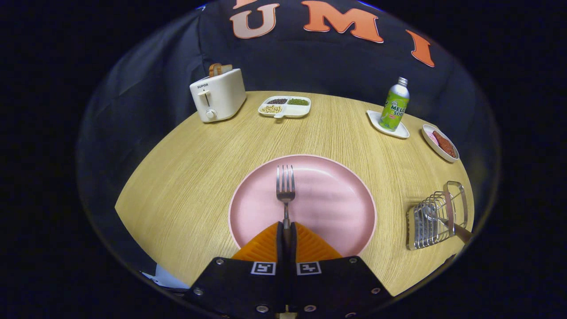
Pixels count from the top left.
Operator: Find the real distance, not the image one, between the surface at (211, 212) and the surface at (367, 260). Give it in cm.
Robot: 24.5 centimeters
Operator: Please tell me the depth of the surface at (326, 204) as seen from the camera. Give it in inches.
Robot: 7.8 inches
